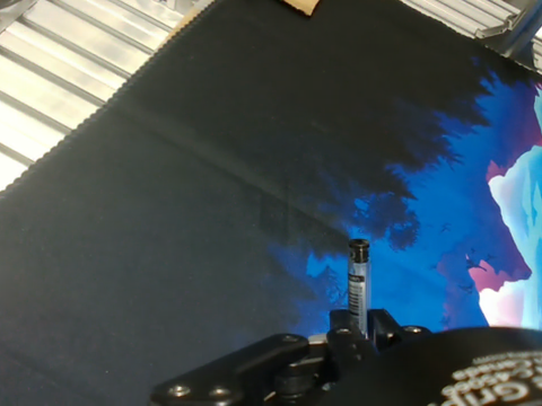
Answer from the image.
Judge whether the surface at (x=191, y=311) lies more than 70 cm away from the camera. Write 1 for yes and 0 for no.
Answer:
0
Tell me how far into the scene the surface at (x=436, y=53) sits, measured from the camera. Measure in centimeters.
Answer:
~68.0 cm
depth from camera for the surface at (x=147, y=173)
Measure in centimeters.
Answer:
~42.3 cm
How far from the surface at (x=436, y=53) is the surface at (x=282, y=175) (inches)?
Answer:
~13.6 in
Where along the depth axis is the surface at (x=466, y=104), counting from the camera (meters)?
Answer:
~0.627 m
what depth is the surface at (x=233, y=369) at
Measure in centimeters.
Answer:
~11.7 cm
